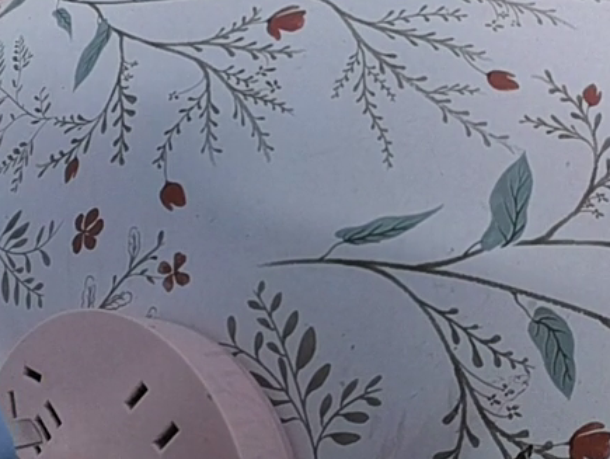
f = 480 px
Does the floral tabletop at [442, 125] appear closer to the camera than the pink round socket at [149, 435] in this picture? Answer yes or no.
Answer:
No.
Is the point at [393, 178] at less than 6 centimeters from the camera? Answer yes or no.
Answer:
No.
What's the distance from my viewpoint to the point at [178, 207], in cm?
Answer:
15.3 centimeters.
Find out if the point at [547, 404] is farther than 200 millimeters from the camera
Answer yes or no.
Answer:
No.
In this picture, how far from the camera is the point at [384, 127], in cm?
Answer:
13.8 centimeters.
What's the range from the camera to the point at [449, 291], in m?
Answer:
0.118 meters.
